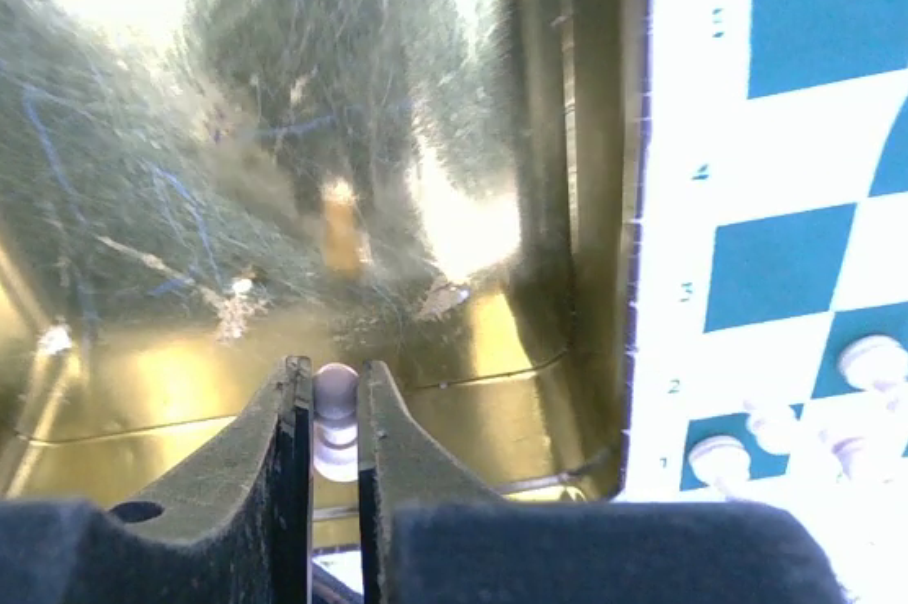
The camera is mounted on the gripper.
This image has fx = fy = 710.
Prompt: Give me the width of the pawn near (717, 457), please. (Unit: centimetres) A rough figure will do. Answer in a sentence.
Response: The true width of the pawn near (717, 457) is 2 cm.

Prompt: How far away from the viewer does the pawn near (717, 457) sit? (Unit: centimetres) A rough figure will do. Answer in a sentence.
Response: In this image, the depth of the pawn near (717, 457) is roughly 23 cm.

